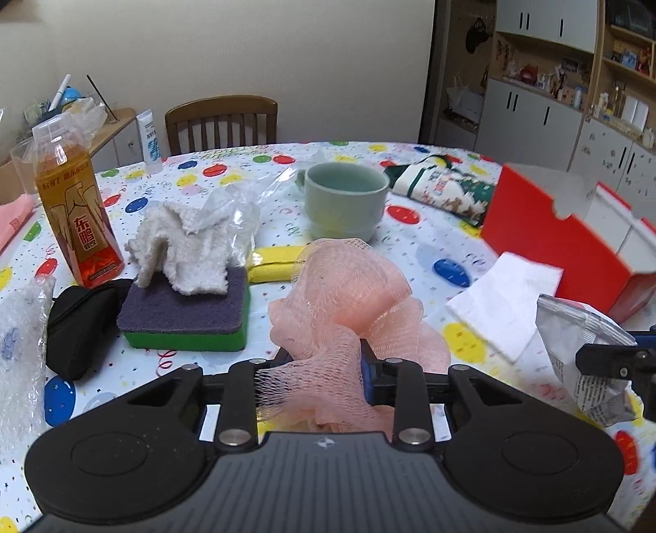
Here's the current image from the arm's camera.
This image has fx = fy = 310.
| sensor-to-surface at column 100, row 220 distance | 24.9 centimetres |
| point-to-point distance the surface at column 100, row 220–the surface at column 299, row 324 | 25.8 centimetres |
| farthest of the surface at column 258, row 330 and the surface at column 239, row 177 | the surface at column 239, row 177 |
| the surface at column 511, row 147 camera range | 200.7 centimetres |
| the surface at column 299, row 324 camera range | 13.5 centimetres |
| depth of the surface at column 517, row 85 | 174.0 centimetres |
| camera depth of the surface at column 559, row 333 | 15.2 centimetres |
